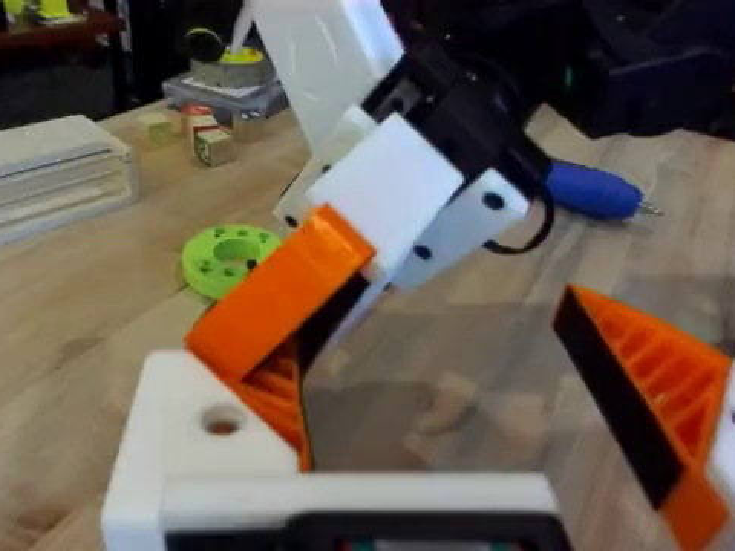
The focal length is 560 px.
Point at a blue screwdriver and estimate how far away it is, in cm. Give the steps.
Location: (590, 190)
Edge pixels: (597, 219), (611, 175)
Size in pixels = sqrt((611 - 597)^2 + (219 - 175)^2) = 46 px
Real size ≈ 4.5 cm
Depth = focal length * real size / size in pixels = 560 * 4.5 / 46 = 54.8 cm
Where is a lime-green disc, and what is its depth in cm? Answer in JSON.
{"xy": [219, 251], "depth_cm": 47.0}
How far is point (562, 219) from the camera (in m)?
0.576
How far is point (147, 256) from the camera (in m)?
0.478
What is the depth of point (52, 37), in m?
1.385
